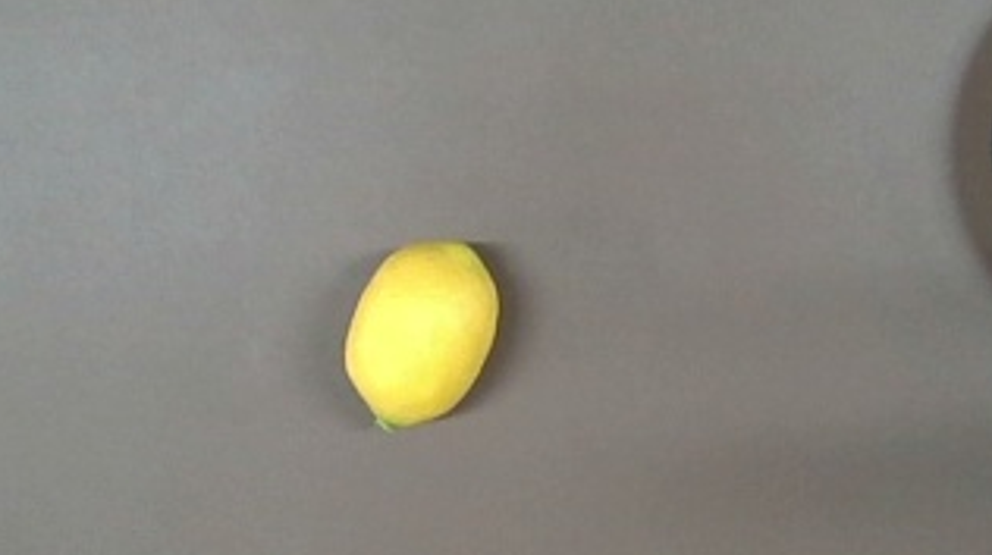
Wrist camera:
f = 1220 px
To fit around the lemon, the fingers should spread 0.064 metres.
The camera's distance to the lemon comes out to 0.531 metres.
